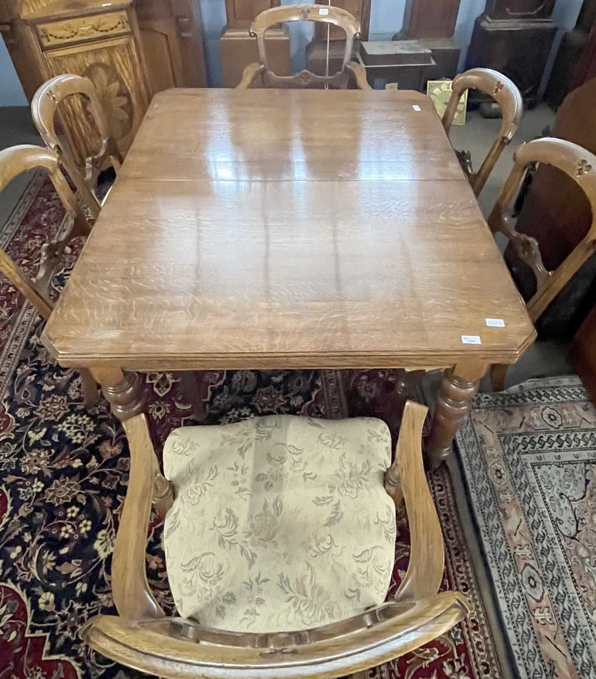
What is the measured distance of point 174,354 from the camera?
935mm

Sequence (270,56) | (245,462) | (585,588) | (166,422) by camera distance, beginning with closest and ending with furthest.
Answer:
(245,462), (585,588), (166,422), (270,56)

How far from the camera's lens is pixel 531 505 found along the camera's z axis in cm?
143

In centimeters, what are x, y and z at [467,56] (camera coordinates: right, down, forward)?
(106, -177, 317)

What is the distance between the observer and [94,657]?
1173 millimetres

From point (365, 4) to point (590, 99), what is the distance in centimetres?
179

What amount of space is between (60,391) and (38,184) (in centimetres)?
143

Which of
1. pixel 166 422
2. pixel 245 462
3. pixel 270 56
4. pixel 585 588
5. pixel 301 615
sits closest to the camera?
pixel 301 615

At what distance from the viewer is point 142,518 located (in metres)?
0.84

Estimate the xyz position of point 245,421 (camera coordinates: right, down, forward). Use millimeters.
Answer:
(-121, 186, 1121)

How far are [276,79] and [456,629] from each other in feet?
6.22

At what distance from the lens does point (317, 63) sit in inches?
112

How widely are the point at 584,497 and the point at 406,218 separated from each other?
3.21 feet

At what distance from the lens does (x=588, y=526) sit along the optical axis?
139cm

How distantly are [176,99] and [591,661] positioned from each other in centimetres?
193

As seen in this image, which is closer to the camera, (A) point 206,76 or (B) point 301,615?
(B) point 301,615

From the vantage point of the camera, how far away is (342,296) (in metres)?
1.03

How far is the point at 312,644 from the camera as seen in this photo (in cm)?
58

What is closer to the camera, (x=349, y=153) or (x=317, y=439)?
(x=317, y=439)

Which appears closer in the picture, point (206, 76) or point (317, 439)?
point (317, 439)

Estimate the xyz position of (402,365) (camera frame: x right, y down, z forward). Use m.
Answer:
(0.21, 0.05, 0.99)

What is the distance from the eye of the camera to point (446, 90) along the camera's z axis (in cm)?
284

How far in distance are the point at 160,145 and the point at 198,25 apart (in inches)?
66.6
